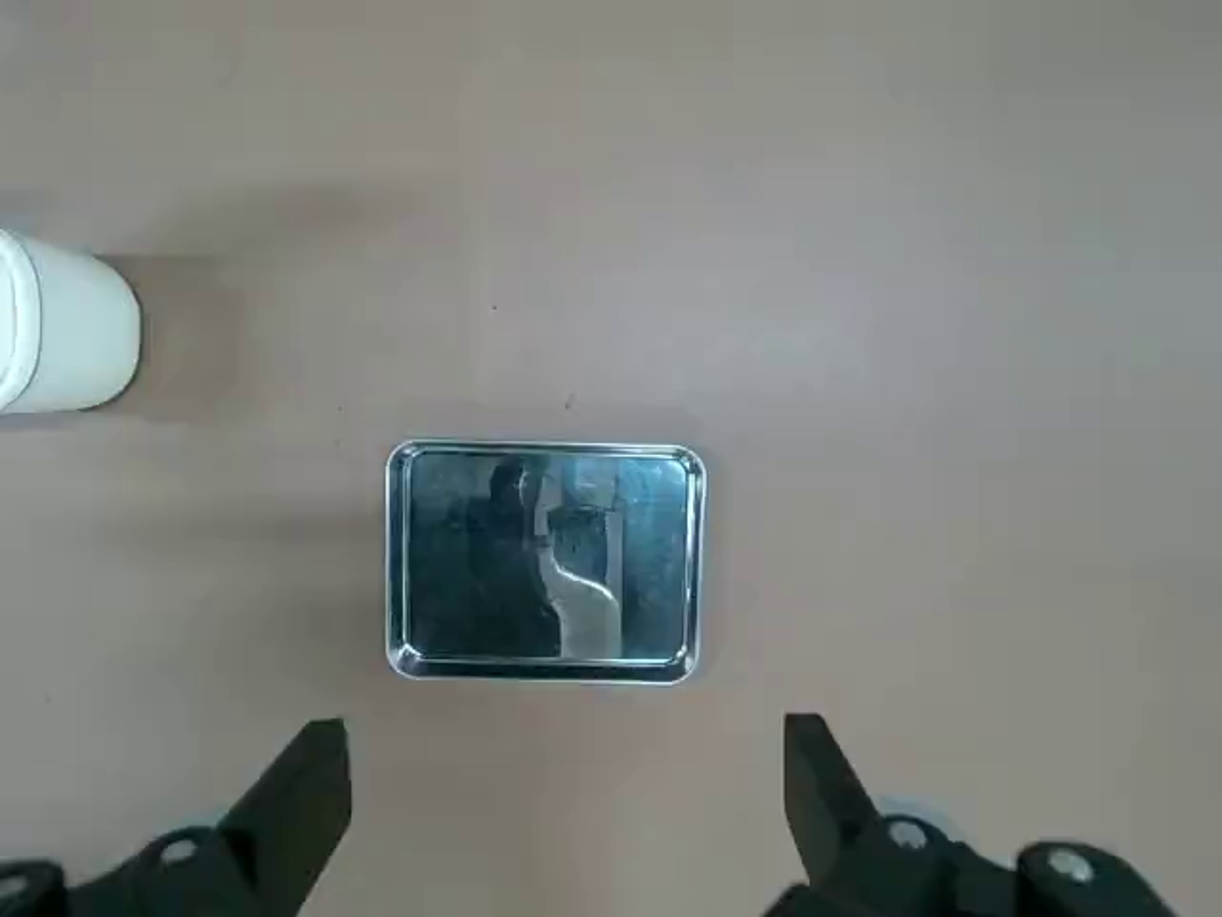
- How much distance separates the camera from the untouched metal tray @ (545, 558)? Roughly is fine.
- Around 63 cm.
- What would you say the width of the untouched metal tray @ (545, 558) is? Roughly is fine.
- Approximately 27 cm.
